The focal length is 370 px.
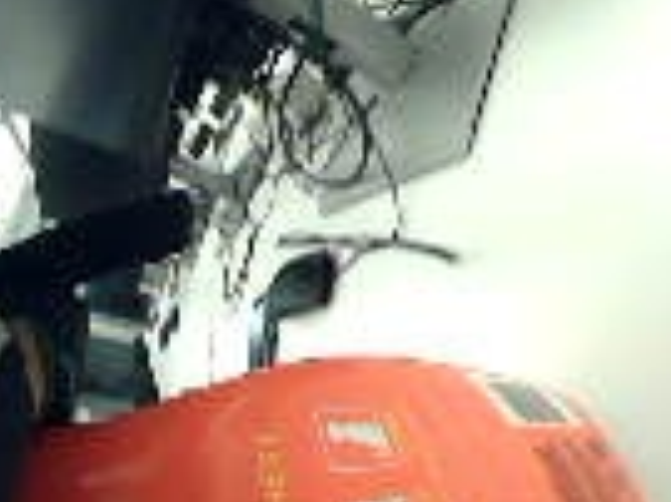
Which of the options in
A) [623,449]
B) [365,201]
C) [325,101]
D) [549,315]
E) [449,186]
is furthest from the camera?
[325,101]

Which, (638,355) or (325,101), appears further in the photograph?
(325,101)

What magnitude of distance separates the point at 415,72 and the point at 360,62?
5.1 centimetres

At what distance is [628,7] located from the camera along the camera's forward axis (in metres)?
0.171

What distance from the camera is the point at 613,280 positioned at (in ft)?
0.440

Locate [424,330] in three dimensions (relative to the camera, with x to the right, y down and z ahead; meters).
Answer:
(0.055, 0.050, 0.232)

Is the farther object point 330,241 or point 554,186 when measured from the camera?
point 330,241

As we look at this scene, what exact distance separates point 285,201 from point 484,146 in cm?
33.2

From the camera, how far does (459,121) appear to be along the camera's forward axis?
25.3cm

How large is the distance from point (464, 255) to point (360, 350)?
0.116 metres

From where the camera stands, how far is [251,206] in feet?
2.077

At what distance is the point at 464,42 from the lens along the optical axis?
0.283 meters

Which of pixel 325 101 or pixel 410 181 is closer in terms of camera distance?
pixel 410 181

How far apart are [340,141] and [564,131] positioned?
0.817 ft

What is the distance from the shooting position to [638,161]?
0.457 feet

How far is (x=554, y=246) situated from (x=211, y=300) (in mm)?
700

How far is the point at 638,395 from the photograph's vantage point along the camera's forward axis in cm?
10.8

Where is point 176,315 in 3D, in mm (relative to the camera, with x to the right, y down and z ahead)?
(-449, 161, 1063)

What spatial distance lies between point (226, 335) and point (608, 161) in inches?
23.11

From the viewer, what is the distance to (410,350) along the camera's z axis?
9.38 inches

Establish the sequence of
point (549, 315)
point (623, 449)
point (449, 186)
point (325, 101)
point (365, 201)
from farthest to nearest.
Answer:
point (325, 101) > point (365, 201) > point (449, 186) > point (549, 315) > point (623, 449)

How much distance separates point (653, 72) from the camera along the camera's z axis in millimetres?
145

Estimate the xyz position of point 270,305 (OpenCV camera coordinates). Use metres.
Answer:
(-0.068, 0.054, 0.404)
